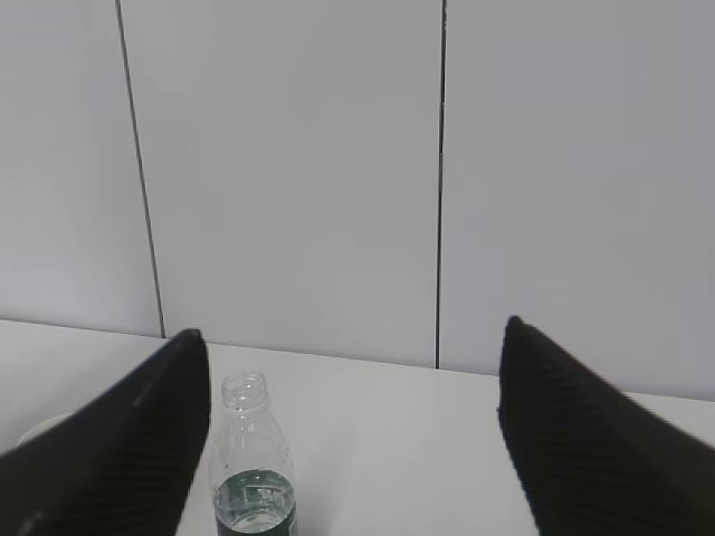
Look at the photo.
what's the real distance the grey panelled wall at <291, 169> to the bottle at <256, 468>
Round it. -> About 40 centimetres.
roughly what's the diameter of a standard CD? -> A standard CD is about 12 cm across.
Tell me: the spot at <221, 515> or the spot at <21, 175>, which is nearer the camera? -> The spot at <221, 515>.
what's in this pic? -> A clear bottle with a dark lower section stands on a white surface in front of a pale grey panelled wall, with two blurry dark gripper fingers in the foreground.
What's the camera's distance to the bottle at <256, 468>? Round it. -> About 37 centimetres.
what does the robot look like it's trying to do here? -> It looks like it's reaching toward the bottle, maybe to pick it up.
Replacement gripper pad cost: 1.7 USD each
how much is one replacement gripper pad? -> 1.7 USD
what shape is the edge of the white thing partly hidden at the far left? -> The visible edge is curved, like part of a circle.
